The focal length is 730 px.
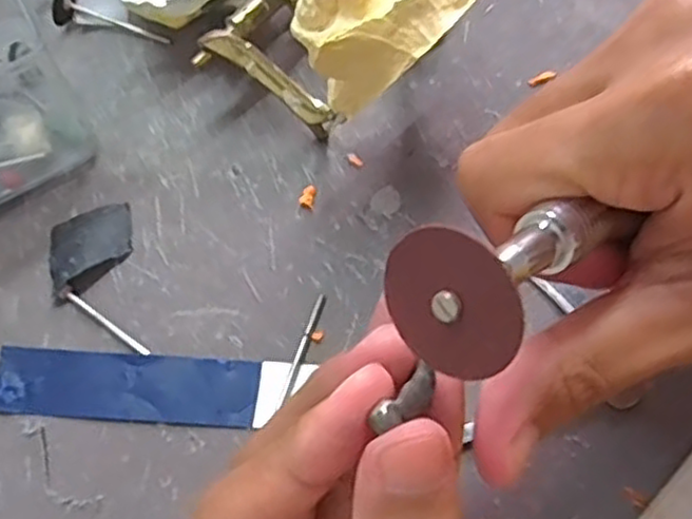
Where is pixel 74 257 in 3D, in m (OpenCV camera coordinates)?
(-0.090, -0.001, 0.250)

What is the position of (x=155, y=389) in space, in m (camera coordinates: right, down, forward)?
(-0.059, 0.041, 0.235)

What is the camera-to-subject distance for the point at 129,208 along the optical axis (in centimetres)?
26.3

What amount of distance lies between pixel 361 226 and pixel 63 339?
10.4 centimetres

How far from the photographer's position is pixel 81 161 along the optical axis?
0.273m

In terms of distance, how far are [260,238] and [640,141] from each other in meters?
0.149

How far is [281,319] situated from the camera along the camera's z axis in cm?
24.1

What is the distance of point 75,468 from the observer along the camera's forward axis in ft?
0.749

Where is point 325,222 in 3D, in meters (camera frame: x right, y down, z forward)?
(-0.007, -0.013, 0.256)

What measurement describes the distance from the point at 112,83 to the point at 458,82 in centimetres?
13.4

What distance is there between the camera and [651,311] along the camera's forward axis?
150 millimetres

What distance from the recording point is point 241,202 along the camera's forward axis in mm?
261

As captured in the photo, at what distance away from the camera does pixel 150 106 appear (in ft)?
0.926

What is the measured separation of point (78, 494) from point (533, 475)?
13.5 centimetres

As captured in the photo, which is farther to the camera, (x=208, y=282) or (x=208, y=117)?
(x=208, y=117)

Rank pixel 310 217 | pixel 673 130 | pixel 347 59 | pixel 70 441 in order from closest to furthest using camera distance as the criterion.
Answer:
pixel 673 130 < pixel 347 59 < pixel 70 441 < pixel 310 217

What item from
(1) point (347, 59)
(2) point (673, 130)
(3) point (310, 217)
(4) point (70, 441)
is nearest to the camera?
(2) point (673, 130)

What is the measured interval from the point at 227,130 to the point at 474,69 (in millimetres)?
97

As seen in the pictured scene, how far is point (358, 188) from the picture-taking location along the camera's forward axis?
0.260 metres

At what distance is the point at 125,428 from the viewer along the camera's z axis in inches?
9.13

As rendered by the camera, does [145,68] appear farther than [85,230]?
Yes

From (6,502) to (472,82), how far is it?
20.9 cm

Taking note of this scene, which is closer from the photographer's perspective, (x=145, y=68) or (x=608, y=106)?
(x=608, y=106)
